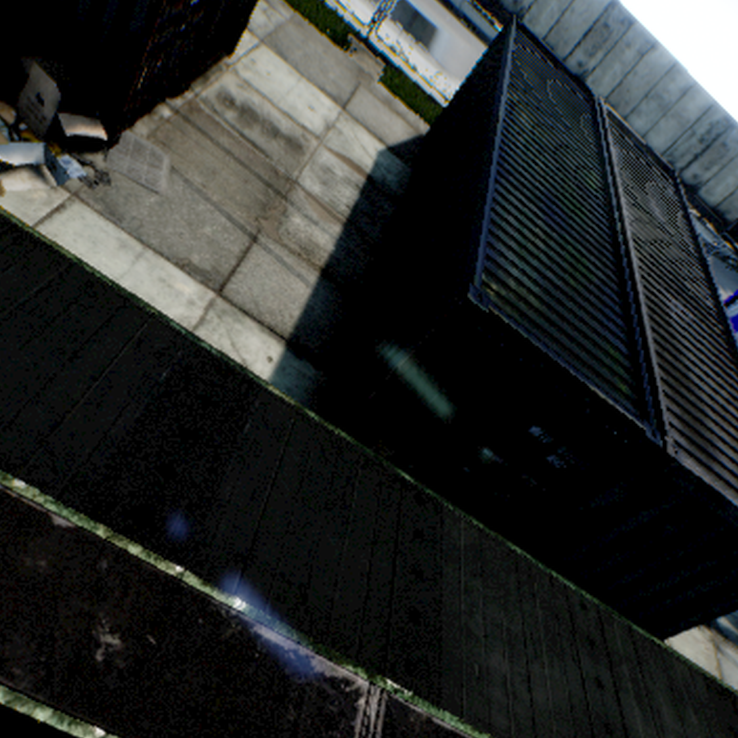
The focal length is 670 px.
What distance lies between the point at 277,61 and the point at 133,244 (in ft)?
25.8

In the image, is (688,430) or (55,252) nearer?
(55,252)

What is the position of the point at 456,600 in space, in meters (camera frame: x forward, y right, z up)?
(2.86, 0.39, -1.03)

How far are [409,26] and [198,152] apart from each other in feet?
49.5

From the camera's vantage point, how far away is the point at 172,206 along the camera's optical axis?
32.1 feet

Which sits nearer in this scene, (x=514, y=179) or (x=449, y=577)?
(x=449, y=577)

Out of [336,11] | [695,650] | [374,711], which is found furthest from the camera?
[336,11]

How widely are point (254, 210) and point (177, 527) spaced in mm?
9293

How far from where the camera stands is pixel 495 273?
7310 millimetres

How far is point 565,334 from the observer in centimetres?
749

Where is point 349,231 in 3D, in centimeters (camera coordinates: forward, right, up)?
(1237, -37, 231)

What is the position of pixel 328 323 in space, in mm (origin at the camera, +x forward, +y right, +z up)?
(10220, -617, 607)

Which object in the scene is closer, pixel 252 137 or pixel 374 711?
pixel 374 711

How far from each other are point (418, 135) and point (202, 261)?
31.6 feet

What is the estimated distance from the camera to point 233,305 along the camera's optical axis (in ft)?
30.2

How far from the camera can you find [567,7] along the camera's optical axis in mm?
30405

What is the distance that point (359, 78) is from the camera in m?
17.4

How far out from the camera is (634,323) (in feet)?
28.4

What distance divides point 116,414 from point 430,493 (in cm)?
163

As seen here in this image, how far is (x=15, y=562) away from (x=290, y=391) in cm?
712

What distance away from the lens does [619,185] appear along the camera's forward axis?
12.7 m

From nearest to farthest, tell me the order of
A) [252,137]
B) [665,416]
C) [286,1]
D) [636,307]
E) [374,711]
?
[374,711] < [665,416] < [636,307] < [252,137] < [286,1]

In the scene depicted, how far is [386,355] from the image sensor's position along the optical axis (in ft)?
26.3
